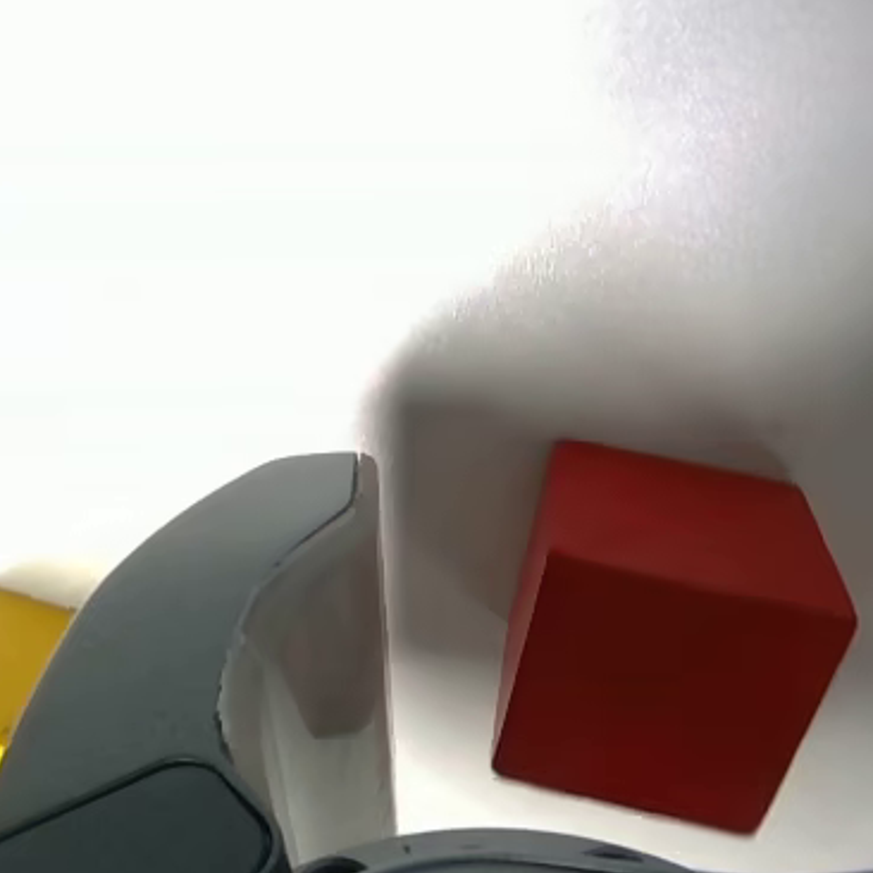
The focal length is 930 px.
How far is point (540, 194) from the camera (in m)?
0.137
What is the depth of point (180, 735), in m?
0.077
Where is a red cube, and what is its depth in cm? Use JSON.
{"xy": [685, 621], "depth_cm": 12.2}
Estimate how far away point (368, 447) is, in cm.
16.3
